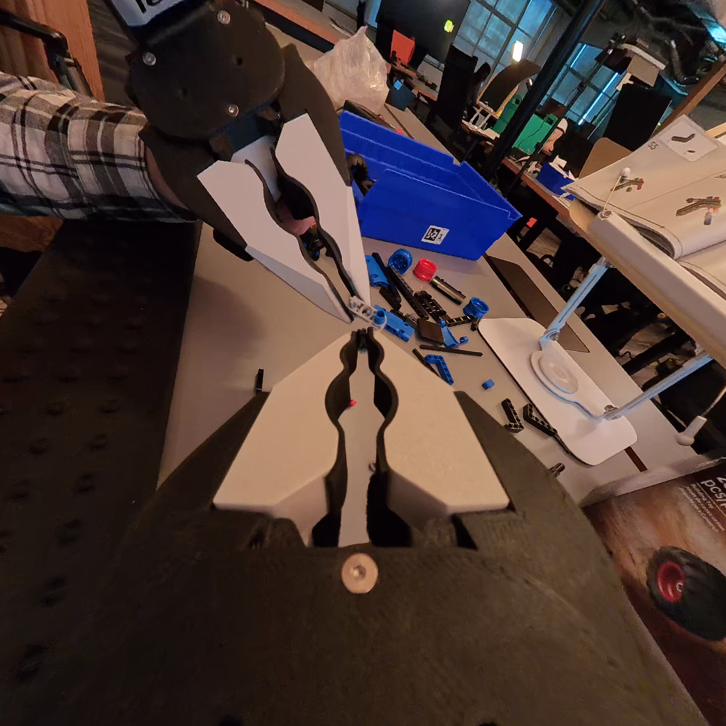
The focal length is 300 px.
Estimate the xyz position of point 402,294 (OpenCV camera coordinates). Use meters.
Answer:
(0.054, -0.093, 0.414)

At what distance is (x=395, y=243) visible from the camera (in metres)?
0.503

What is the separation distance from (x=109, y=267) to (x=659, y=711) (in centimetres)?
32.8

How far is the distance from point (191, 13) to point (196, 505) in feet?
0.694

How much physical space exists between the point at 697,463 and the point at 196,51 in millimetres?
410

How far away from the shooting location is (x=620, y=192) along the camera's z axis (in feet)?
1.161

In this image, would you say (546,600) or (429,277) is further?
(429,277)

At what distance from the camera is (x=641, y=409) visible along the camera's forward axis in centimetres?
47.2

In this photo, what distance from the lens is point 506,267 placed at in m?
0.633

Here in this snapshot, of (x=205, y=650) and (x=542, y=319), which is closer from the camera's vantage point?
(x=205, y=650)

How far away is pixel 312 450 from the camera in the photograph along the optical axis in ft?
0.247

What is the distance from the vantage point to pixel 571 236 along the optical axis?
6.387 feet

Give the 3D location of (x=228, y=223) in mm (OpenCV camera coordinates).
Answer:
(-66, -69, 150)

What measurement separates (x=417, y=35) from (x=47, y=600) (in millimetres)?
7050

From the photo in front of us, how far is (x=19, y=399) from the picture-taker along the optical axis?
163mm

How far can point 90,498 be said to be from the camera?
14.9 centimetres

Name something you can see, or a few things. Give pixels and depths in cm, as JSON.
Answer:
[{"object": "sleeve", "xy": [70, 157], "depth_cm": 22.2}, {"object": "mat", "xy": [78, 353], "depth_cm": 18.8}, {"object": "bin", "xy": [424, 204], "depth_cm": 44.7}]

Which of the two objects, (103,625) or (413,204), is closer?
(103,625)
